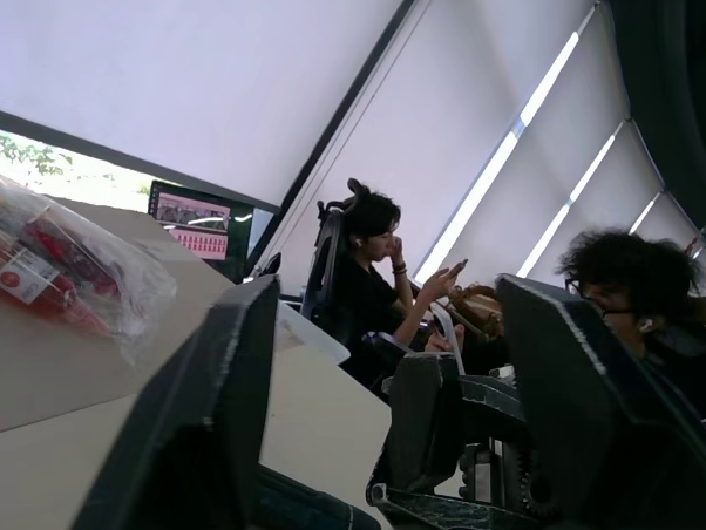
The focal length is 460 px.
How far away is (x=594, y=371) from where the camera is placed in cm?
6.6

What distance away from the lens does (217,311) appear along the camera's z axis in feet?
0.259

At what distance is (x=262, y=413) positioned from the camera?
0.079 meters

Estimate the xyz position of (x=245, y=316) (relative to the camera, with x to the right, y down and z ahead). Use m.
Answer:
(-0.018, 0.008, 0.076)

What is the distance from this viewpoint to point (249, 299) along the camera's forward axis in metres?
0.081

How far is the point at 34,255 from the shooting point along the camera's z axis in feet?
1.204

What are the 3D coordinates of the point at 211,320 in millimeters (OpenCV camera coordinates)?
(-23, 9, 76)

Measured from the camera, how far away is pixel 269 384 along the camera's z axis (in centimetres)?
8.5

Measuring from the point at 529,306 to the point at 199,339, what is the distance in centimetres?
5.9

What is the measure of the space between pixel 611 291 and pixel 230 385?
1033 millimetres

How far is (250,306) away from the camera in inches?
3.11

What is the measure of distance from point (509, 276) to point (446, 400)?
0.182 ft

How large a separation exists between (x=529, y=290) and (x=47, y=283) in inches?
15.31

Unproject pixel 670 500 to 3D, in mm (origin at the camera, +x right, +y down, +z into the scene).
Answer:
(42, 31, 61)

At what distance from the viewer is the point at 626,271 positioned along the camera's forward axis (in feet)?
3.067

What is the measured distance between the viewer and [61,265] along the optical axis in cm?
37.7
